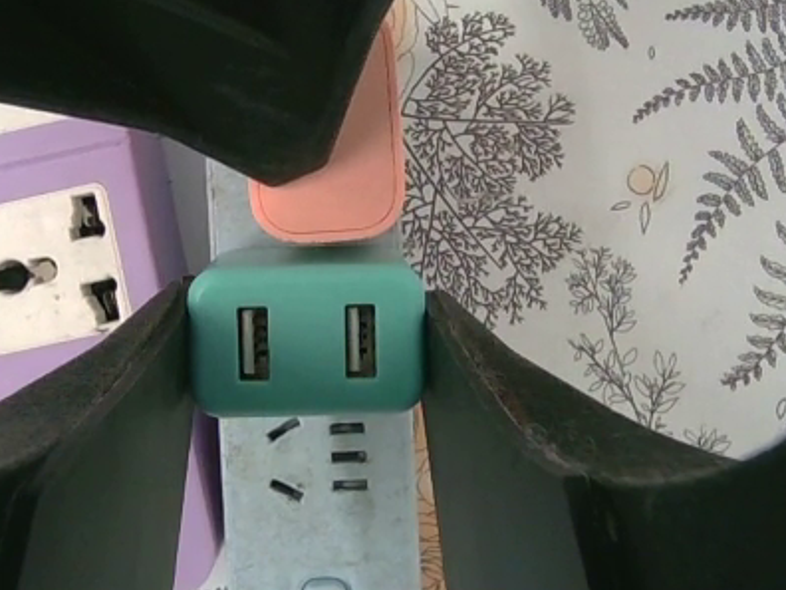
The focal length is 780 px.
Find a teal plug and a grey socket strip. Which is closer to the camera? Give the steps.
Teal plug: pixel (304, 342), depth ~ 13.0 cm
Grey socket strip: pixel (322, 543), depth ~ 17.4 cm
Comparison: 13.0 < 17.4
Closer to the camera: teal plug
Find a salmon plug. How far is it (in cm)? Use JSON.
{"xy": [334, 203], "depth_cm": 13.6}
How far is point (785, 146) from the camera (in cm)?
20.1
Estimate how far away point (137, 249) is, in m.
0.177
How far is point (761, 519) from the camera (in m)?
0.041
